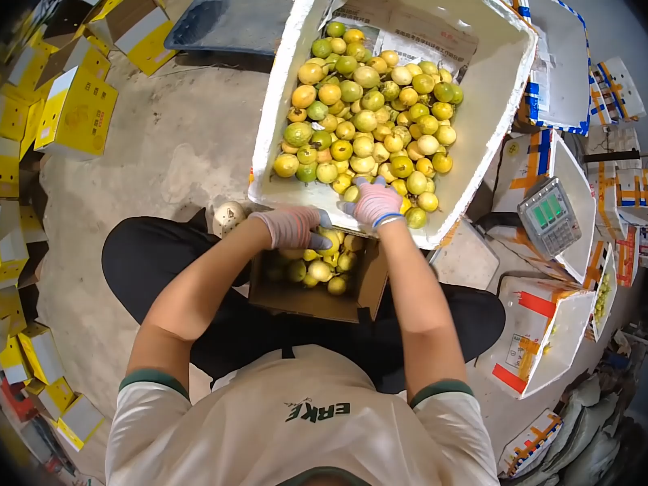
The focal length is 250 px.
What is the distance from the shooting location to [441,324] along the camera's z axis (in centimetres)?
31.1

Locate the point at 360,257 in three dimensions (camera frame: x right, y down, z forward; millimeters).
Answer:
(100, 40, 672)

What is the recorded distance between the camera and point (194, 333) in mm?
290

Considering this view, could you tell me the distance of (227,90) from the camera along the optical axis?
2.130 ft

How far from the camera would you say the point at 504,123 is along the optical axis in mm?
346

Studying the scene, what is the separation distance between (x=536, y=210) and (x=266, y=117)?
0.674 metres

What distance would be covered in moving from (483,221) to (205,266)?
2.823 feet

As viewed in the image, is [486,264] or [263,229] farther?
[486,264]

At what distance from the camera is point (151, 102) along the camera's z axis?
1.974 feet

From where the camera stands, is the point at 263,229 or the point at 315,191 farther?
the point at 315,191

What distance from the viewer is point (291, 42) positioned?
0.299 m

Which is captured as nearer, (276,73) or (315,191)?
(276,73)

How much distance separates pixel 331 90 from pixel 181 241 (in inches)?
15.57

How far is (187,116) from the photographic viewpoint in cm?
64.0

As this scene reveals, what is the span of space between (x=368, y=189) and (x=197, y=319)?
380 mm

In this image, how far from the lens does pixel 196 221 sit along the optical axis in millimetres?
511

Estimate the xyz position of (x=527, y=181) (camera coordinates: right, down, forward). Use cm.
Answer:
(70.7, -21.3, 62.7)

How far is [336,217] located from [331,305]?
202 millimetres

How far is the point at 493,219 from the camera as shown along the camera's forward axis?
716mm

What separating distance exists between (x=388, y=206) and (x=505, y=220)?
1.819 feet

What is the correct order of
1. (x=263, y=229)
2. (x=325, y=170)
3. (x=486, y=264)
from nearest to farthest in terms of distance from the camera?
(x=263, y=229), (x=325, y=170), (x=486, y=264)

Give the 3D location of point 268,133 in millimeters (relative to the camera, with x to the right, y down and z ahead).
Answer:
(-98, -191, 398)

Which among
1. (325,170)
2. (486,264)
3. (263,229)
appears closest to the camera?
(263,229)
